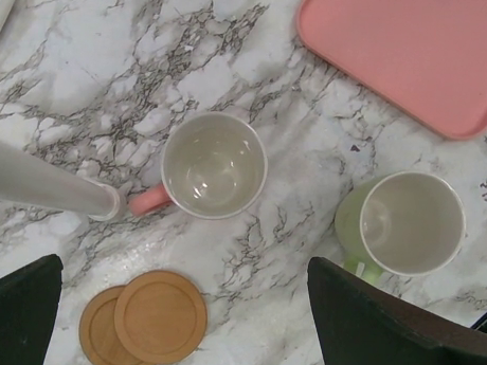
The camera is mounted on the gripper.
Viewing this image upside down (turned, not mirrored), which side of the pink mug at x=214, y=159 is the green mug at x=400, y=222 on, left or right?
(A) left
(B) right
(A) left
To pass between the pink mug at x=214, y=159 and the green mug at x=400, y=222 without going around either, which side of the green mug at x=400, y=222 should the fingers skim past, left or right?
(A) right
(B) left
(B) left
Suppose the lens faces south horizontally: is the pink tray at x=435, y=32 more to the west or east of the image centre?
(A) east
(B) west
(B) west
